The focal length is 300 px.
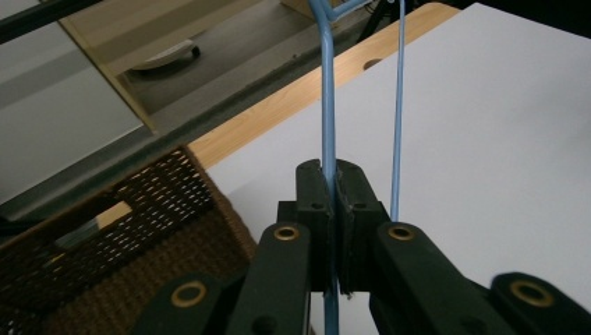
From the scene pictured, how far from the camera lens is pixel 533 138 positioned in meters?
0.385

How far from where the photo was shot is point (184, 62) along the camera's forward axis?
69.60 inches

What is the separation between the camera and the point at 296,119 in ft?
1.601

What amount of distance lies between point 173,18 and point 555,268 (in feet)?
4.595

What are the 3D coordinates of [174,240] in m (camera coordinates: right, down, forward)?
(-0.155, 0.096, 0.391)

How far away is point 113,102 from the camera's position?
1.275 metres

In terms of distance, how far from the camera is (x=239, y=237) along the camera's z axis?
0.811 ft

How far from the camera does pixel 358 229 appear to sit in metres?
0.076

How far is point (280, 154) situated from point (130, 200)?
0.680ft

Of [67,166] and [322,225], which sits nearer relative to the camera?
[322,225]

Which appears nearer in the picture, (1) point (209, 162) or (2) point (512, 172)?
(2) point (512, 172)

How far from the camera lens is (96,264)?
1.204ft

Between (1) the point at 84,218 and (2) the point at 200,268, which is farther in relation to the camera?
(2) the point at 200,268

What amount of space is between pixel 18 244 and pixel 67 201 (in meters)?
1.207

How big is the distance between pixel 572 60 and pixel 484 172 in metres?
0.257

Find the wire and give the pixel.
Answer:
[328,105]

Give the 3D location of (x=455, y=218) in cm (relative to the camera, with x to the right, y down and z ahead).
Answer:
(18.5, 5.9, 34.5)

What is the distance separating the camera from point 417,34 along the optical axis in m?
0.570
